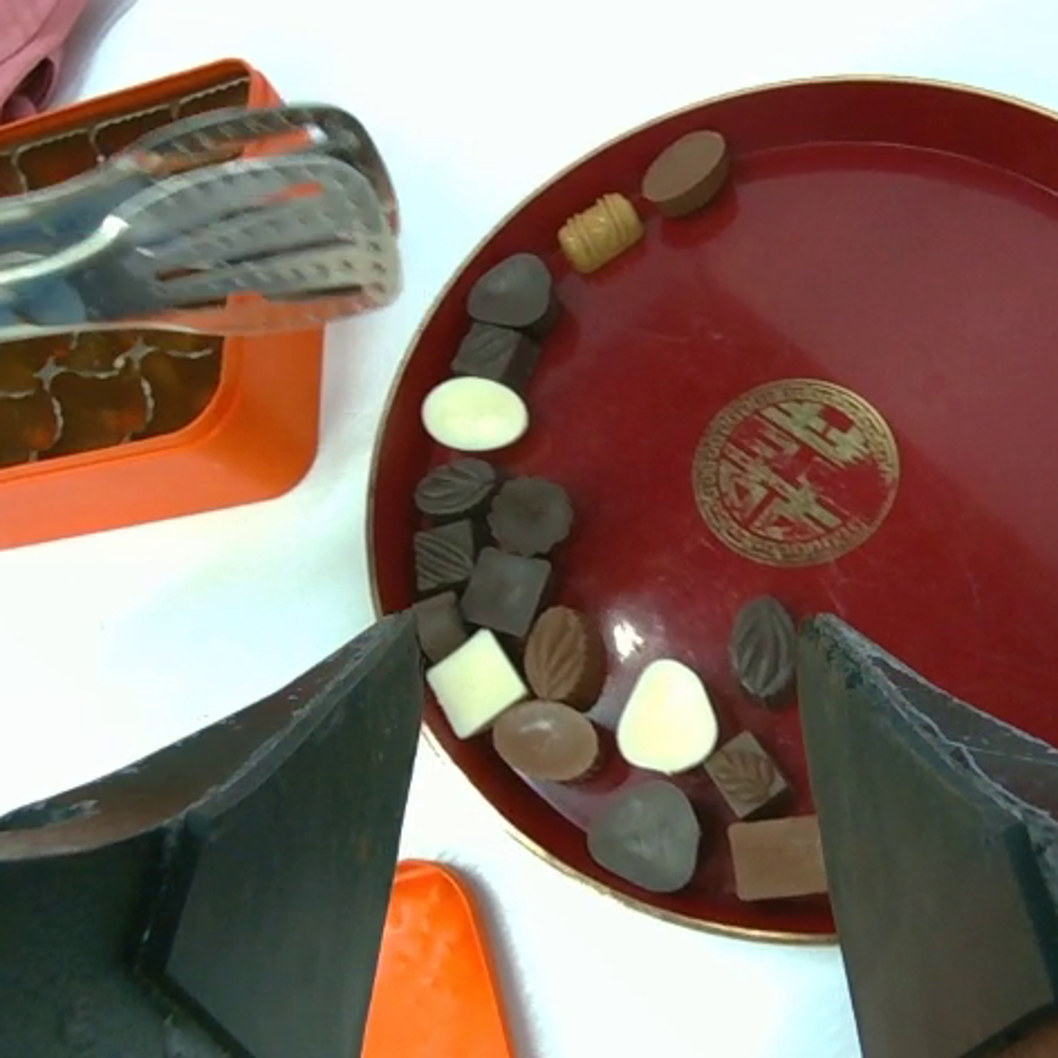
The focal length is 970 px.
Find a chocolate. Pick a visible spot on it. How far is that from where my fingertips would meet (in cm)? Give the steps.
Where the fingertips would meet: at (606, 632), depth ~ 15.0 cm
Chocolate: at (644, 834), depth ~ 29.1 cm
Forward = object depth - fingertip depth = 29.1 - 15.0 = 14.1 cm
Right of the fingertips ~ 1.0 cm
Down from the fingertips ~ 7.7 cm
Total distance = sqrt(forward**2 + right**2 + down**2) = sqrt(14.1**2 + 1.0**2 + 7.7**2) = 16.1 cm
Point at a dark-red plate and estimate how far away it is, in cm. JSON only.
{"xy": [920, 409], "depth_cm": 33.2}
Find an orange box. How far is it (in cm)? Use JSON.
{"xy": [234, 458], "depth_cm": 36.4}
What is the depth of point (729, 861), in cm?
29.1
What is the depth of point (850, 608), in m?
0.314
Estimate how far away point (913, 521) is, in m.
0.318
